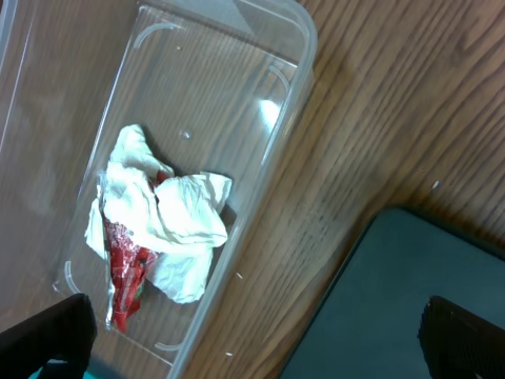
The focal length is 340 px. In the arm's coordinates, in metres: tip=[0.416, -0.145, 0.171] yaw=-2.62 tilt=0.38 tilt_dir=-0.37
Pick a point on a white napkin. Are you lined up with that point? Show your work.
White napkin: pixel (176, 226)
Going straight down, the gripper lands at: (313, 204)
Offset right in the image ≈ -0.100 m
Offset up in the image ≈ -0.017 m
Image right, in the arm's axes = (cos(yaw), sin(yaw)) = (cos(-2.62), sin(-2.62)) = (-0.867, -0.498)
Image up, in the arm's axes = (-sin(yaw), cos(yaw)) = (0.498, -0.867)
Move = offset right × image right + offset up × image up = -0.100 × (-0.867, -0.498) + (-0.017) × (0.498, -0.867) = (0.078, 0.065) m
Goal = tip + move = (0.416, -0.145) + (0.078, 0.065) = (0.494, -0.080) m
Distance to move = √(0.078² + 0.065²) = 0.102 m
Lined up (within 0.02 m)? 0.102 ≥ 0.02, so no
